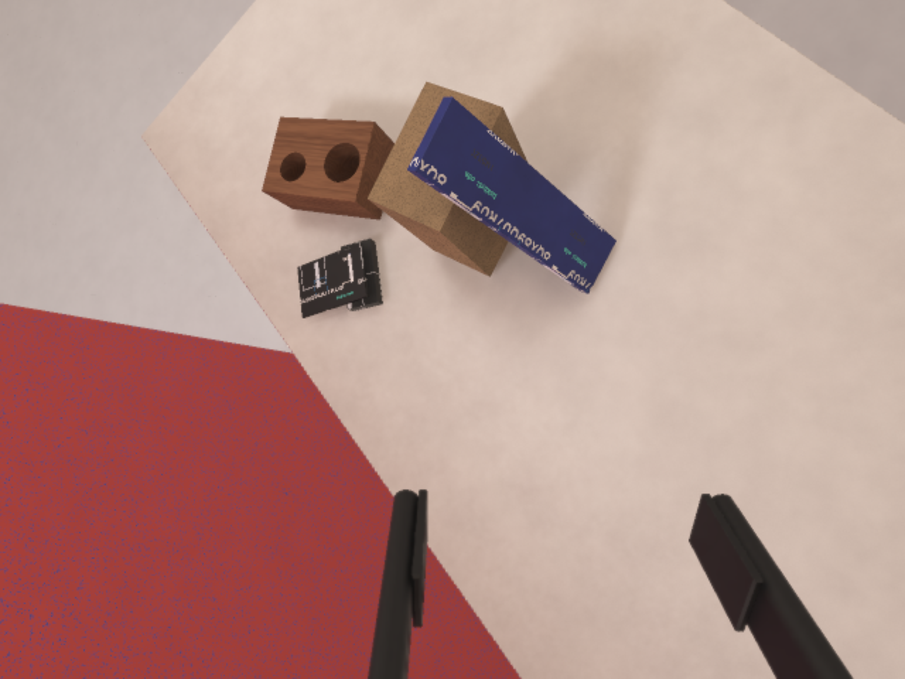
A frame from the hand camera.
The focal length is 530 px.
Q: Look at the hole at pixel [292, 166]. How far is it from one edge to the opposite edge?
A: 32 mm
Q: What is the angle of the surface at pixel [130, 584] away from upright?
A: 0 deg
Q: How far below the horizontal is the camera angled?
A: 69 deg
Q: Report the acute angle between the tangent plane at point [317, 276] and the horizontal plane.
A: 11 deg
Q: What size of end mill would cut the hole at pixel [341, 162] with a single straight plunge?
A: 42 mm
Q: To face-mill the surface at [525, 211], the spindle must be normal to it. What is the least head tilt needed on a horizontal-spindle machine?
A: 31 deg
